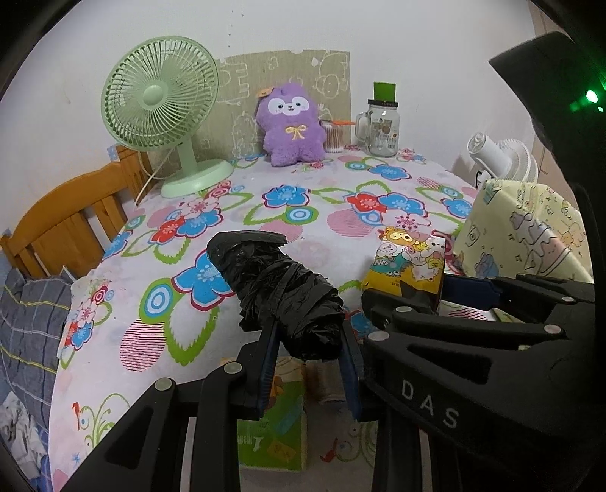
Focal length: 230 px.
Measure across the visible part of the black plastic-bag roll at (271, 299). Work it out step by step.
Actual size ~ 5.5 cm
Endpoints: (242, 329), (305, 267)
Size in pixels = sqrt((305 - 242)**2 + (329 - 267)**2) = 88 px
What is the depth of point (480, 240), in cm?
16.8
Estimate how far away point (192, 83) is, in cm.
25.2
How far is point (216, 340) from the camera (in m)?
0.172
